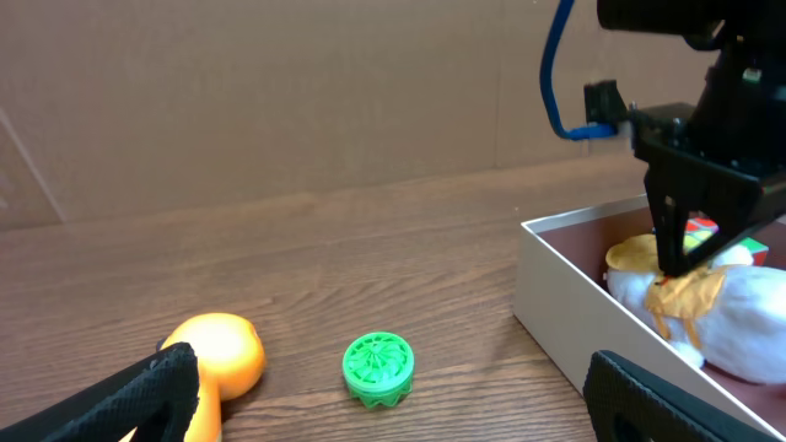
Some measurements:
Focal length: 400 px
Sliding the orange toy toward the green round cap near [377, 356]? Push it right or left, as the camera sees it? right
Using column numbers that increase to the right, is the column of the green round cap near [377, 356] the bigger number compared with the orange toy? yes
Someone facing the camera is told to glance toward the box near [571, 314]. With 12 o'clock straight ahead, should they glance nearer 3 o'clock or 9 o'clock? 9 o'clock
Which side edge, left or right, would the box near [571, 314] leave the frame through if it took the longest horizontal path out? left
